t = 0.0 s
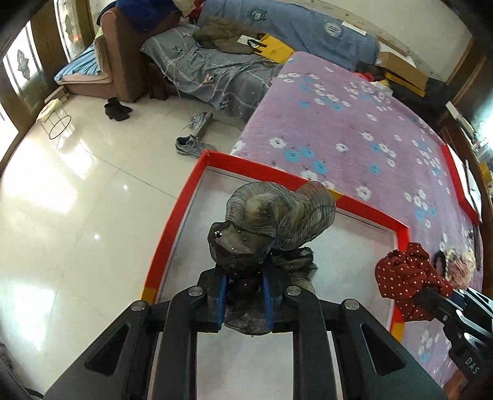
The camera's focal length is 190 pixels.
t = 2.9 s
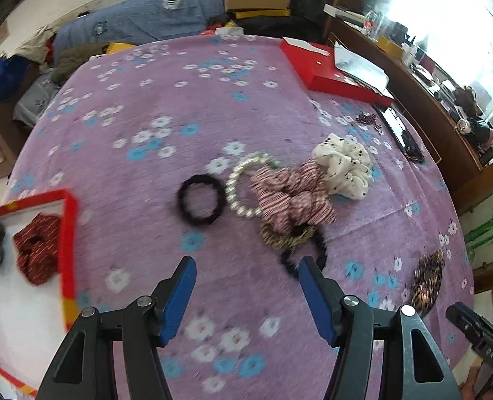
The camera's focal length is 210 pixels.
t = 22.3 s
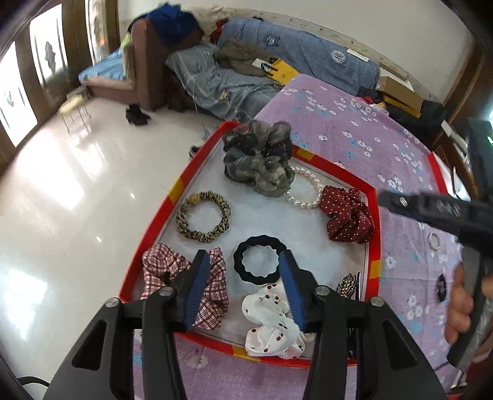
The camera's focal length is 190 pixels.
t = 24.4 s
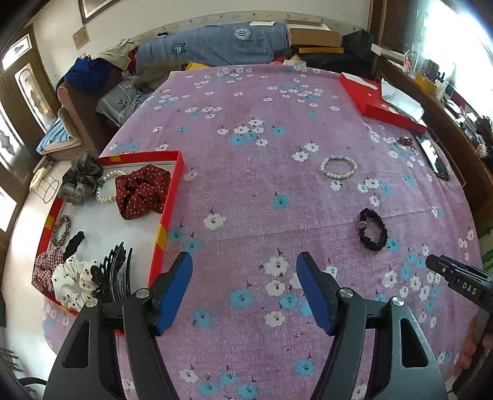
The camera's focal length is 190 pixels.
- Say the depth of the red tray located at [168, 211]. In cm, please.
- ~23.0 cm
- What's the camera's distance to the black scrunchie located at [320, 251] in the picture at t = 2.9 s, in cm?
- ~20.5 cm
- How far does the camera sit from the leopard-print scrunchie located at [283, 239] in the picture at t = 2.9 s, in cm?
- ~19.4 cm
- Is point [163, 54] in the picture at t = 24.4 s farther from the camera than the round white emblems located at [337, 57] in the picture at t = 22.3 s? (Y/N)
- Y
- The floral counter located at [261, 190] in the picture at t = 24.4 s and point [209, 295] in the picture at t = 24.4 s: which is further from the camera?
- the floral counter located at [261, 190] in the picture at t = 24.4 s
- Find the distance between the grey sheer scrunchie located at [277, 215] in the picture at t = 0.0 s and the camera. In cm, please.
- ~9.9 cm
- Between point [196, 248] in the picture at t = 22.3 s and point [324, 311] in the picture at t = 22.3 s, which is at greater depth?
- point [196, 248] in the picture at t = 22.3 s
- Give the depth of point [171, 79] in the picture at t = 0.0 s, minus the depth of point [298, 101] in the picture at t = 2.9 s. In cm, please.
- 70.2 cm
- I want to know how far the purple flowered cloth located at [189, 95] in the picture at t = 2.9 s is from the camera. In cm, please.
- ~29.9 cm
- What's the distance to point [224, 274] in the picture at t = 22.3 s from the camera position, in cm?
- ~16.2 cm
